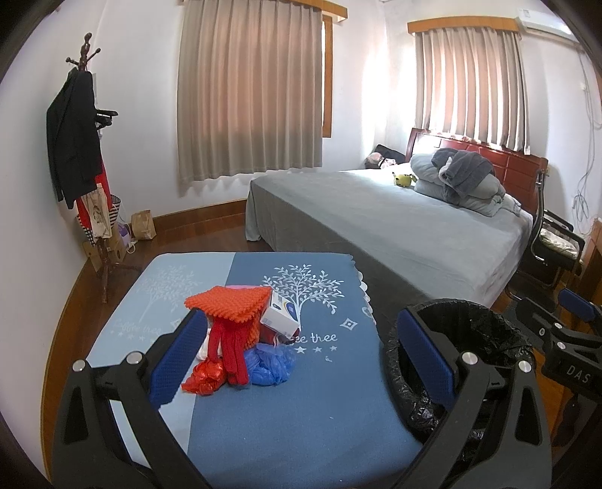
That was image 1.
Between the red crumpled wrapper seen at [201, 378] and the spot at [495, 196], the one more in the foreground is the red crumpled wrapper seen at [201, 378].
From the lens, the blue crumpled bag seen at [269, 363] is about 0.30 m away.
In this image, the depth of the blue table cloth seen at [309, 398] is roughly 0.29 m.
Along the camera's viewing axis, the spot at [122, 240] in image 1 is 1.58 m out.
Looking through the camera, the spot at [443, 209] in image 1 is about 1.24 m away.
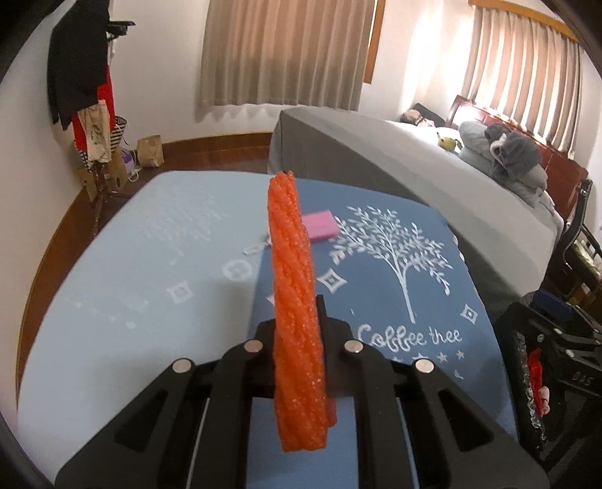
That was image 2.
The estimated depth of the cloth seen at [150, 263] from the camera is 0.23 m.
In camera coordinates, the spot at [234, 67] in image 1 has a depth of 1.62 m.
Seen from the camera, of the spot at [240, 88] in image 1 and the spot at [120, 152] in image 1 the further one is the spot at [240, 88] in image 1.
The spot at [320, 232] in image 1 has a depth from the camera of 1.08 m.
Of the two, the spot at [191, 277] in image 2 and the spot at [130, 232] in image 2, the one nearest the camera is the spot at [191, 277] in image 2.
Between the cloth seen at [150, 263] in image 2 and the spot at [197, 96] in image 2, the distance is 1.90 m.
